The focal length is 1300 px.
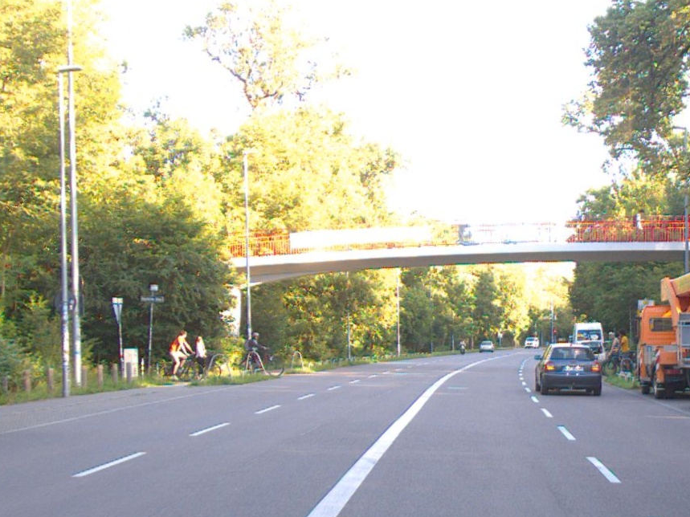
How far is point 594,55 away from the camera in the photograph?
41324 mm

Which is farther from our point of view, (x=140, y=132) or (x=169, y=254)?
(x=140, y=132)

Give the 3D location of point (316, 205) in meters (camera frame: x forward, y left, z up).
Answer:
(78.70, 1.68, 3.05)

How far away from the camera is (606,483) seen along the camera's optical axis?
1371 centimetres

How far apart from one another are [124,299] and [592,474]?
151ft

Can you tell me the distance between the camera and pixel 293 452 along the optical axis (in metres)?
17.0

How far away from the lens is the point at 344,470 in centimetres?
1486

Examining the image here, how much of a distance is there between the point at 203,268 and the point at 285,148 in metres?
21.2

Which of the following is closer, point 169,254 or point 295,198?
point 169,254

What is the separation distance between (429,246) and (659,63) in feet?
73.4

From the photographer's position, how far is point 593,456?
54.8ft

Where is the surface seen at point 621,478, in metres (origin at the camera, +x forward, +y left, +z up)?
(14.08, -3.06, -2.33)

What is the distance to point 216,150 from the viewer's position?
258ft

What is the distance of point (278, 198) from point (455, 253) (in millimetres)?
14966

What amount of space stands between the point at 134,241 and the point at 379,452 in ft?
143

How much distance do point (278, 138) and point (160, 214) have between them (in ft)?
66.4

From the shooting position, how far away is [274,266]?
6558 cm

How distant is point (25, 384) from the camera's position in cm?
3606

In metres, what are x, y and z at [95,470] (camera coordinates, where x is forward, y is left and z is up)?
(15.01, 2.83, -2.31)

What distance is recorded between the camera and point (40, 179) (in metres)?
42.3
